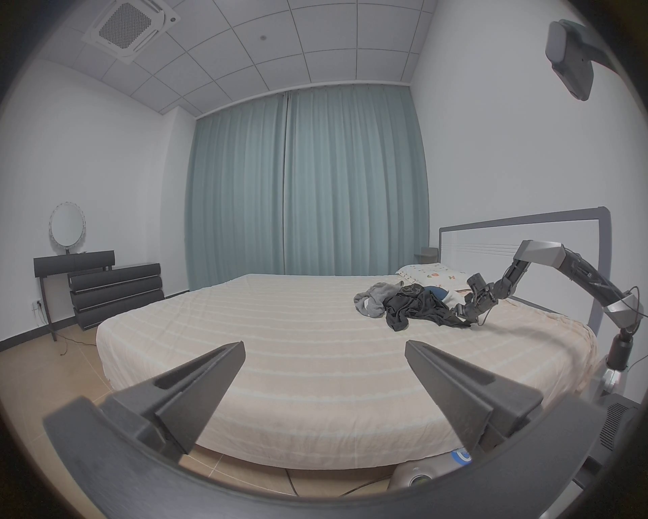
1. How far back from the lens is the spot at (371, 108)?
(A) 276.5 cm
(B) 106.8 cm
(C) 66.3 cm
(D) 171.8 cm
D
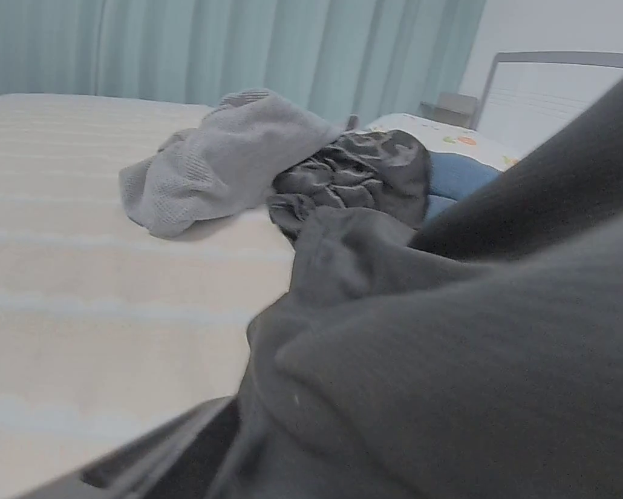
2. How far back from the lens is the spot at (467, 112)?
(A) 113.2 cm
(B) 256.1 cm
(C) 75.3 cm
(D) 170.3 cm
A
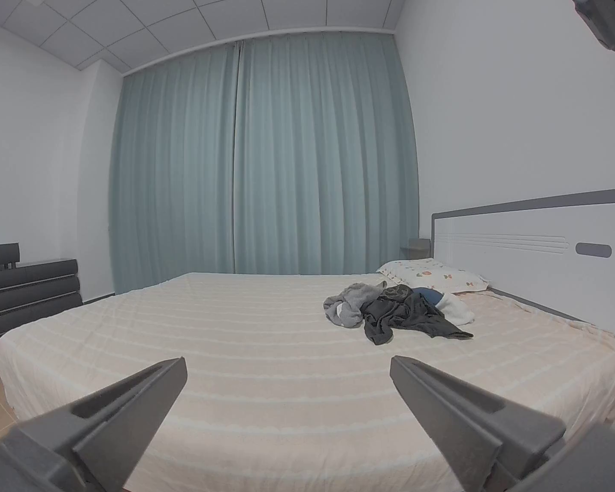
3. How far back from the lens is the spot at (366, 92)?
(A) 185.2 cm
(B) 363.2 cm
A
